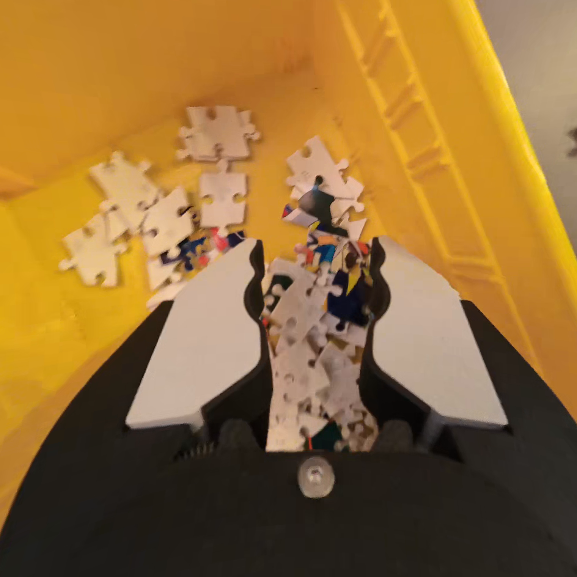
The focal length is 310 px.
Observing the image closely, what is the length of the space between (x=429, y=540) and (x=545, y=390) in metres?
0.043

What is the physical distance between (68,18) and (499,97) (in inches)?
5.25

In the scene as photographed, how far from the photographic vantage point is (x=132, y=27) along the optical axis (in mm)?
109

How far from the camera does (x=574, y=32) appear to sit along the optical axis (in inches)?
6.15

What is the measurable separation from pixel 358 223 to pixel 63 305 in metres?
0.171

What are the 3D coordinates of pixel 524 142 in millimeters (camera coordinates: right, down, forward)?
(64, -39, 73)

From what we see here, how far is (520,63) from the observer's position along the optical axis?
16.0 centimetres

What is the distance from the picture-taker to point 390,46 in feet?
0.321

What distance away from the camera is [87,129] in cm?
15.3

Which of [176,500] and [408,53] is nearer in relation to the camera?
[176,500]

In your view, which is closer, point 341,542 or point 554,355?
point 341,542

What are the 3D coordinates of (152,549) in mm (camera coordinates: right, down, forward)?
(-18, 35, 47)

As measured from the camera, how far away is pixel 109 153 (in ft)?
0.566

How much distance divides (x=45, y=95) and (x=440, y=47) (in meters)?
0.146

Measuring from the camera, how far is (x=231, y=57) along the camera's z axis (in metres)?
0.140

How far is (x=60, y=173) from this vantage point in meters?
0.174

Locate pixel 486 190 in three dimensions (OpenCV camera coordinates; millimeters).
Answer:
(65, -32, 90)

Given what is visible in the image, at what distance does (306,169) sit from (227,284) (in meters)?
0.098

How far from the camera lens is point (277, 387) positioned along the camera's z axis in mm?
184

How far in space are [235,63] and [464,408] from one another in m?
0.171
